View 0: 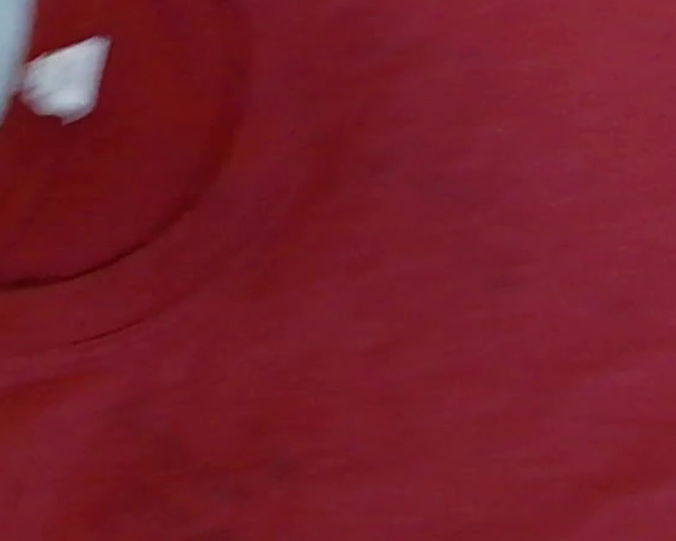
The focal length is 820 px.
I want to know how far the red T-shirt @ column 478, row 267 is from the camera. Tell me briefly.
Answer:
The depth is 28.3 cm.
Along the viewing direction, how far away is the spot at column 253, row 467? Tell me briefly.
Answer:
24.7 cm or so.
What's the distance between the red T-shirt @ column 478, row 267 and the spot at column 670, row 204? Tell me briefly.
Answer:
Straight line: 10.1 cm.
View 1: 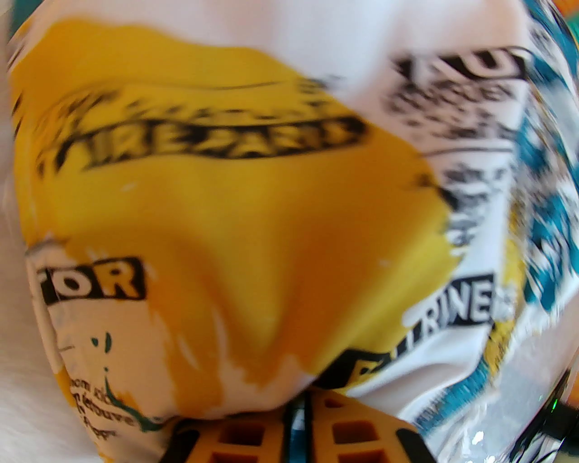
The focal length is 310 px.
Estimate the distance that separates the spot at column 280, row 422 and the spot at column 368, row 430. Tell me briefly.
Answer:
It's about 2.3 cm.
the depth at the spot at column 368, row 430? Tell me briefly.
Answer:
The camera is 6.4 cm from the spot at column 368, row 430.
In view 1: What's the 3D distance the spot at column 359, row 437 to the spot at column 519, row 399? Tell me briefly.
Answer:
It comes to 24.6 cm.
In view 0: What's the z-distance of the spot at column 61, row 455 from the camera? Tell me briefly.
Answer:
Roughly 23.1 cm from the viewpoint.
